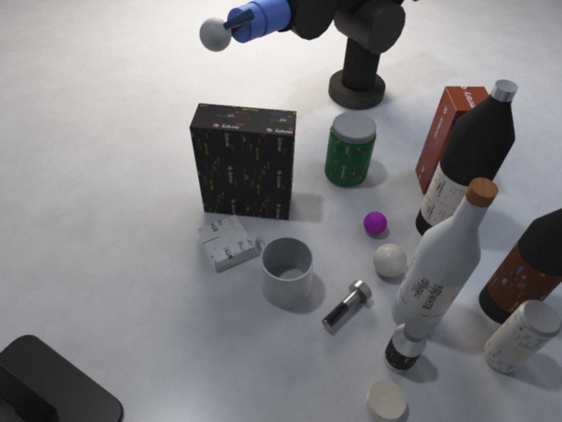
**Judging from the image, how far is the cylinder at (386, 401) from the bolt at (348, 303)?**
The distance separating the cylinder at (386, 401) and the bolt at (348, 303) is roughly 6.0 in.

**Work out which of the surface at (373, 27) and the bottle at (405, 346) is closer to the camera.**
Comparing how far the surface at (373, 27) and the bottle at (405, 346) are from the camera, the nearer is the bottle at (405, 346).

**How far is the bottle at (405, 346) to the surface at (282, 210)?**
Taking depth into account, the bottle at (405, 346) and the surface at (282, 210) are 13.2 in apart.

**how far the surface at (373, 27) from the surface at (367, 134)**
The actual distance between the surface at (373, 27) and the surface at (367, 134) is close to 10.3 in.

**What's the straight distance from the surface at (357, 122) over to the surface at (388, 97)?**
Between the surface at (357, 122) and the surface at (388, 97), the distance is 12.9 in.

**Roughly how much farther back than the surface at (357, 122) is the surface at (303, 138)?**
The surface at (303, 138) is farther from the camera than the surface at (357, 122) by 6.5 in.

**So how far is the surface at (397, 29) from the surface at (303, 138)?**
The direct distance between the surface at (397, 29) and the surface at (303, 138) works out to 12.3 in.

